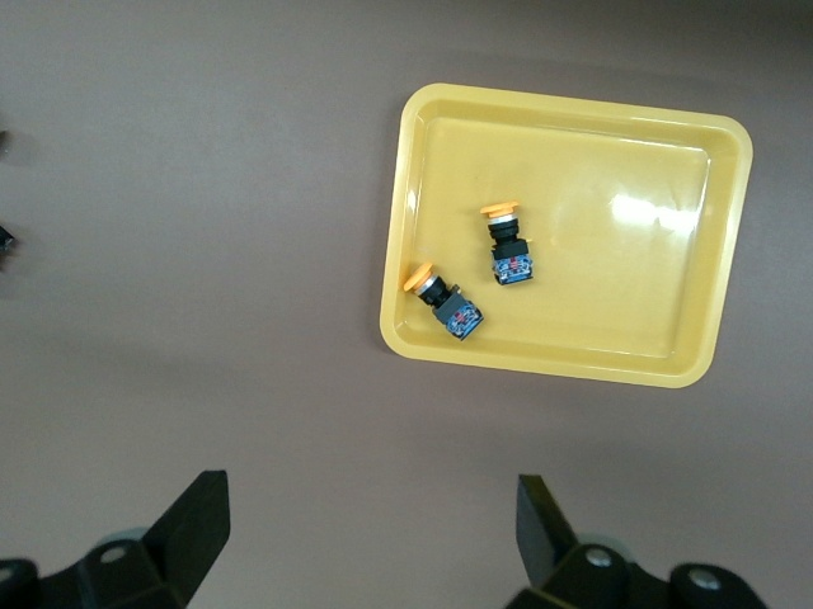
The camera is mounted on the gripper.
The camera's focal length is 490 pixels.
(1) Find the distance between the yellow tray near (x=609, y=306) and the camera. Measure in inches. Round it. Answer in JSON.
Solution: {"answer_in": 20}
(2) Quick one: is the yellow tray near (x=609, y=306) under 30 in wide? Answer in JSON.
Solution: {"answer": true}
